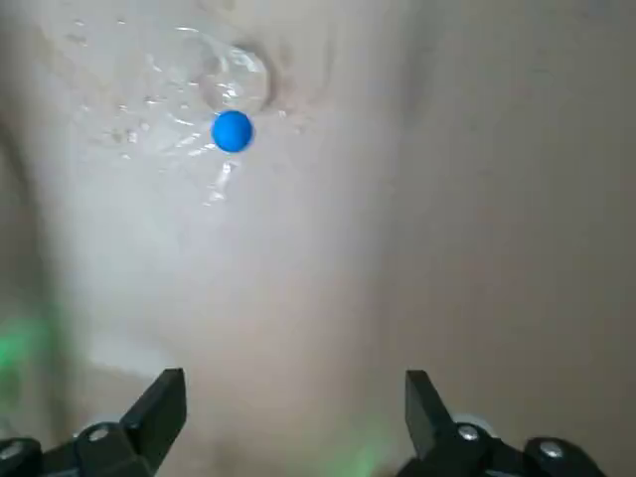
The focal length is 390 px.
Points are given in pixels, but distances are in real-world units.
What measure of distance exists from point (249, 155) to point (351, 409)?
16.72 inches

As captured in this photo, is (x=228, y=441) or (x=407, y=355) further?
(x=228, y=441)

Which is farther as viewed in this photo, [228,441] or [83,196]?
[228,441]

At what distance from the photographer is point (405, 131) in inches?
18.31

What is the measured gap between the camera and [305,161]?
1.664ft

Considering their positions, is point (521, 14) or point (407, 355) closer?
point (521, 14)

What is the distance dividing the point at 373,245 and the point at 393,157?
0.394ft

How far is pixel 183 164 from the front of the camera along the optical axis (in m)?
0.552

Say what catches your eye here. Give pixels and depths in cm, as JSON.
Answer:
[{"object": "blue bulb", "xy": [234, 132], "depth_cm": 34.7}]

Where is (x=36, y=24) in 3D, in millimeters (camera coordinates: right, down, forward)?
(-399, -305, 541)

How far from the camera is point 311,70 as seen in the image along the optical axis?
0.469m

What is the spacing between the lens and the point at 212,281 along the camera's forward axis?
1.985ft

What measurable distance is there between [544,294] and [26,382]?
3.068 feet

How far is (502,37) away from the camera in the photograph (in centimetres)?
41.1

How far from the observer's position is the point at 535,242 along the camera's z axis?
468mm

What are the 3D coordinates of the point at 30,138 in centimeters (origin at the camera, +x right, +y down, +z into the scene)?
(-45.8, -16.1, 60.5)

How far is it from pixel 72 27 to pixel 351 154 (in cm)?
42.8

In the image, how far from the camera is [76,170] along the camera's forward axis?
23.72 inches
